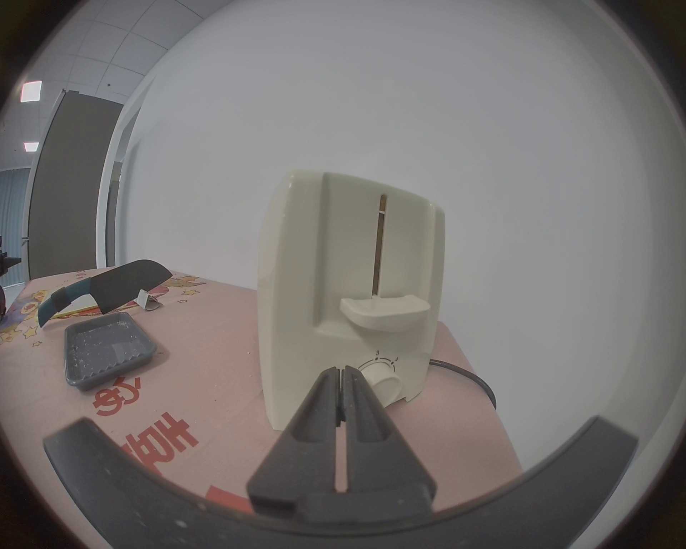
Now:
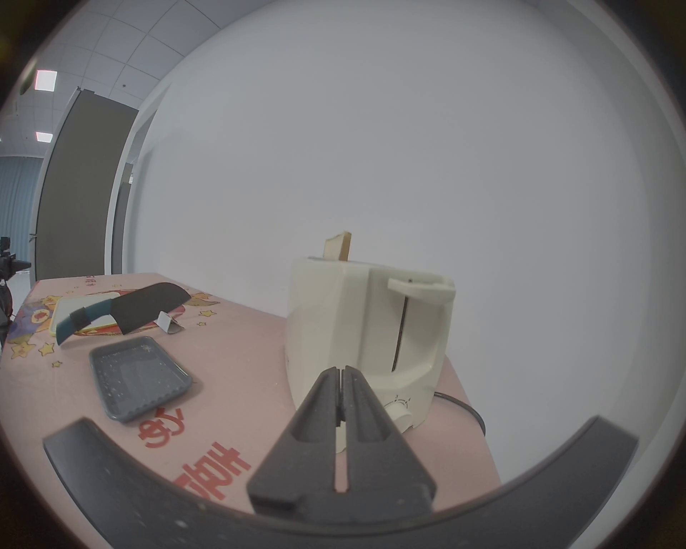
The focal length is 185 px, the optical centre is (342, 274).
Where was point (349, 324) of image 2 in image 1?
[297, 238]
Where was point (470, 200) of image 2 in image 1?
[461, 155]
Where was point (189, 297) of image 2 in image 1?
[170, 275]
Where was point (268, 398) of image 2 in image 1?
[235, 367]
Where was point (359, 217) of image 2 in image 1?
hidden
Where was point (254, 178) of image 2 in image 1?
[236, 153]
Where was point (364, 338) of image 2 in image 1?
[322, 263]
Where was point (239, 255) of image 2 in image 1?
[223, 232]
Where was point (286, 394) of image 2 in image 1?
[255, 363]
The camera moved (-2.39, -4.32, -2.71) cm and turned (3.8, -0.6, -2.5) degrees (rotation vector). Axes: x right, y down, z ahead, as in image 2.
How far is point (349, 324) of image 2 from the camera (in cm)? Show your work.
Same point in image 1: (297, 238)
Lens distortion: small
Without the rotation = (297, 238) rotated by (-3.8, 0.6, 2.5) degrees = (301, 249)
Shift in y = 249 - 324 = -75 px
Pixels from centre = 249 - 274 = -25 px
Depth = (focal length * move down - pixels from centre * move ahead) / shift = (185 * (-4.32) - (-25) * (-2.71)) / (-75) = (-799.2 - 67.75) / (-75) = -866.95 / (-75) = 11.6 cm
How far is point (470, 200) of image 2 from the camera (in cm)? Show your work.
Same point in image 1: (461, 155)
Lens distortion: too large to triangulate
Depth by eye ≈ 30.7 cm
